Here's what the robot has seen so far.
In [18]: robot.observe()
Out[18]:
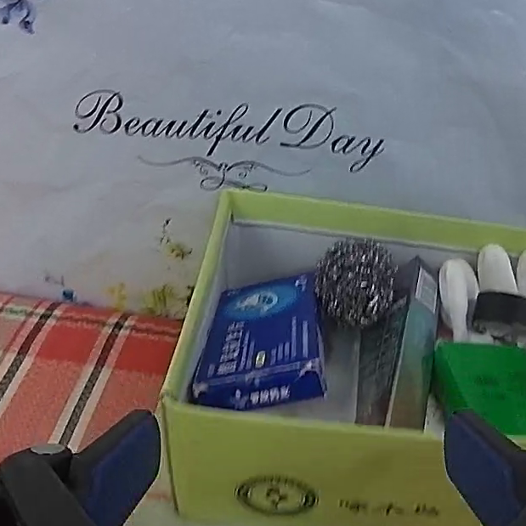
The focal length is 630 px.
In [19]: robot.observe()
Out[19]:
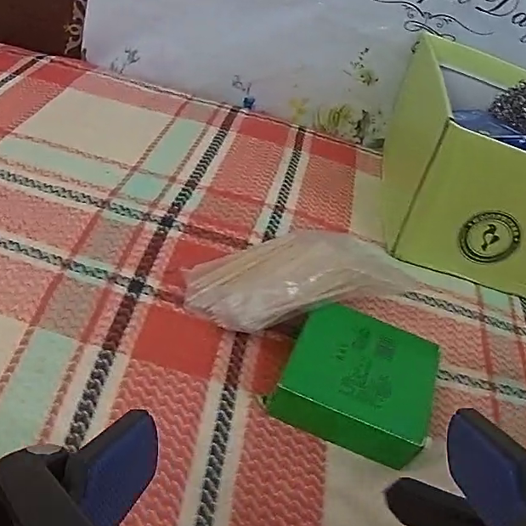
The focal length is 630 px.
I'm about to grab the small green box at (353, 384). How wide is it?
6 centimeters

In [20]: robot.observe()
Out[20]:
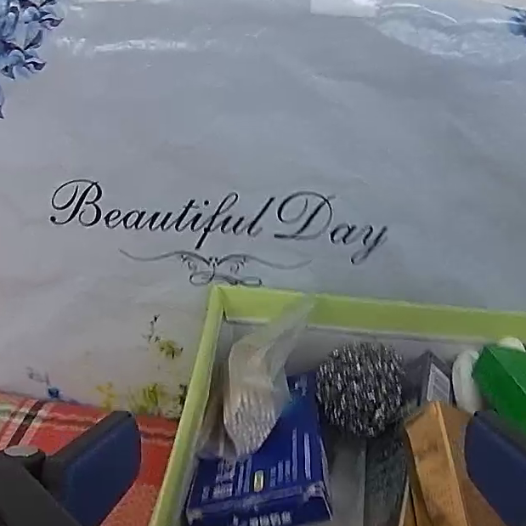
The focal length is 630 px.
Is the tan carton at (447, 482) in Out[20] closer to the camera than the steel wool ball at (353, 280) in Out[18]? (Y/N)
Y

